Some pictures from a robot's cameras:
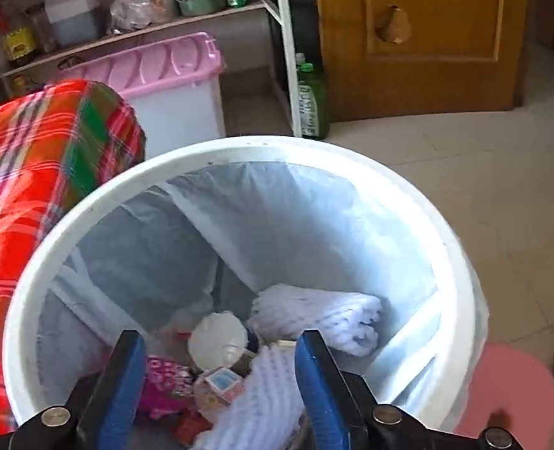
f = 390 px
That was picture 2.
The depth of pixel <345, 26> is 102.4 centimetres.
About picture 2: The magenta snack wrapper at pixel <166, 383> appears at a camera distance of 21.4 centimetres.
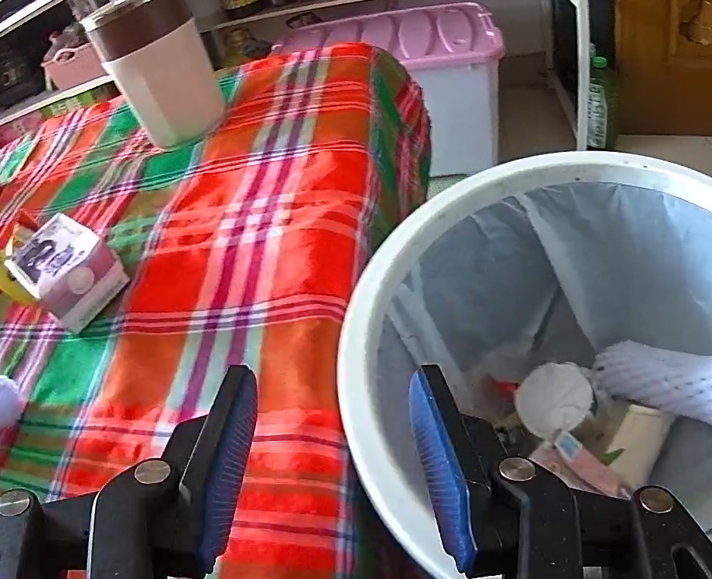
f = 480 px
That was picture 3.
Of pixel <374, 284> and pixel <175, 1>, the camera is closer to pixel <374, 284>.
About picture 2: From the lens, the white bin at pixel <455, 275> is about 17.2 centimetres away.
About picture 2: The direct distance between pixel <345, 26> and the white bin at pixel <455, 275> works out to 104.9 centimetres.
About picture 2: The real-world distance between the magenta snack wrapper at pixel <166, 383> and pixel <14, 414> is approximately 9.8 centimetres.
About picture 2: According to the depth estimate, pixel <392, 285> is 22.7 centimetres from the camera.
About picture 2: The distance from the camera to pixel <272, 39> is 124.9 centimetres.
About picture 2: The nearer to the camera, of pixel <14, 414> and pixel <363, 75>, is pixel <14, 414>.
